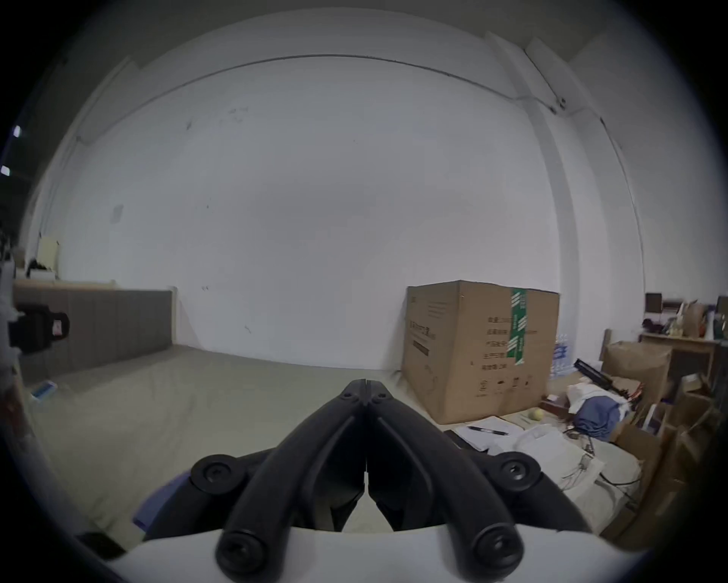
### If I'm looking through this camera, how far away is point <406, 112>, in cm? Format: JSON
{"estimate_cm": 127.0}

### I'd like the distance from the camera to point <269, 349>. [cm] Format: JSON
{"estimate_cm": 116.2}

### Tell me the distance from the viewpoint to point <378, 248>. [cm] Format: JSON
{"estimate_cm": 123.6}

### Point <287, 132> — depth, in cm? Format: JSON
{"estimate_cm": 119.7}

### What distance is point <376, 164> from the camera at, in cm? Format: JSON
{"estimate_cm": 124.2}

